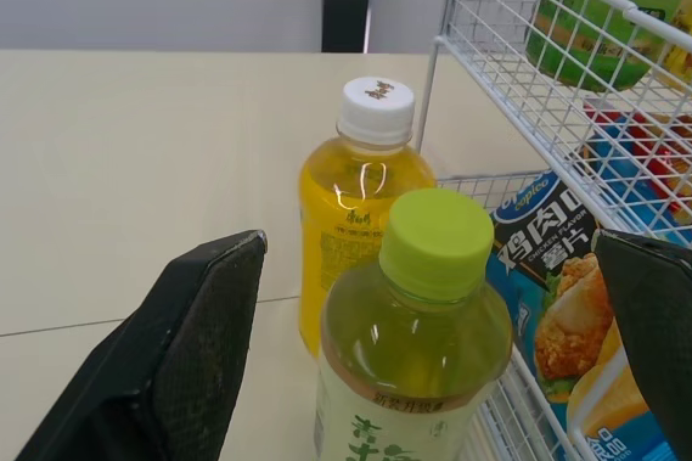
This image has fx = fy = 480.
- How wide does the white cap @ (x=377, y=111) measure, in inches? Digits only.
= 1.1
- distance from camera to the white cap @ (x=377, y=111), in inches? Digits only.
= 7.1
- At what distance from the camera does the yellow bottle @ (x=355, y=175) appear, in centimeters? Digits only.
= 19.6
